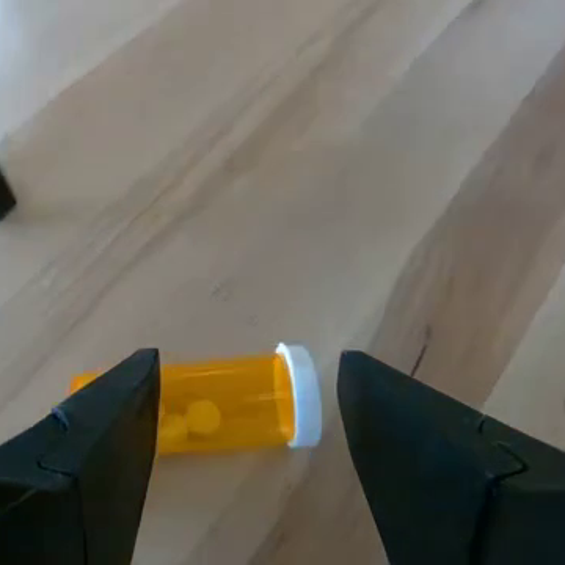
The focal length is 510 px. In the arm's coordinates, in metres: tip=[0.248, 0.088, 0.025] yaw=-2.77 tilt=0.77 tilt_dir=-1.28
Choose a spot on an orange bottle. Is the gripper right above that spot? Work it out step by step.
Orange bottle: pixel (237, 402)
Going straight down, the gripper lands at: (247, 394)
Gap right in the image ≈ -0.003 m
Gap up in the image ≈ -0.002 m
Image right, in the arm's axes = (cos(yaw), sin(yaw)) = (cos(-2.77), sin(-2.77)) = (-0.932, -0.363)
Image up, in the arm's axes = (-sin(yaw), cos(yaw)) = (0.363, -0.932)
Move = gap right × image right + gap up × image up = -0.003 × (-0.932, -0.363) + (-0.002) × (0.363, -0.932) = (0.002, 0.003) m
New position = tip + move = (0.248, 0.088) + (0.002, 0.003) = (0.250, 0.091) m
Distance to move = √(0.002² + 0.003²) = 0.004 m
Lined up (within 0.02 m)? 0.004 < 0.02, so yes
